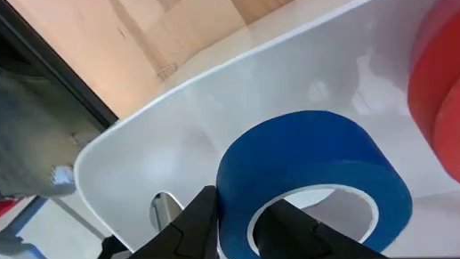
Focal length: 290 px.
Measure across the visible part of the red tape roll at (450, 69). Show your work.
Physical span ~ 4.8 cm
Edge pixels: (453, 17), (453, 177)
Apparent span = 177 - 17 = 160 px
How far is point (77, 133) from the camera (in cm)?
47.9
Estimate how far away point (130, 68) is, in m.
0.158
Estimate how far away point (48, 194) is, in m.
0.564
